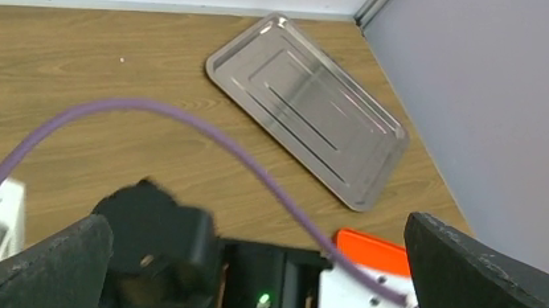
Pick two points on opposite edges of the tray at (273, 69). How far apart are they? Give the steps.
Actual size ≈ 34.4 cm
Opposite edges: (237, 38), (388, 177)
Size in pixels = √((388 - 237)² + (177 - 38)²) = 205 px
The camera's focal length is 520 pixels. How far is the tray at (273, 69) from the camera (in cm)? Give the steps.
Depth = focal length · actual size / size in pixels = 520 · 34.4 / 205 = 87.3 cm
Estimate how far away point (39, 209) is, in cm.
57.3
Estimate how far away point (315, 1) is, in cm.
102.0
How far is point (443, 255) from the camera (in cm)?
11.8
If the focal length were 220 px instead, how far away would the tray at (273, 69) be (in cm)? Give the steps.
Depth = focal length · actual size / size in pixels = 220 · 34.4 / 205 = 36.9 cm
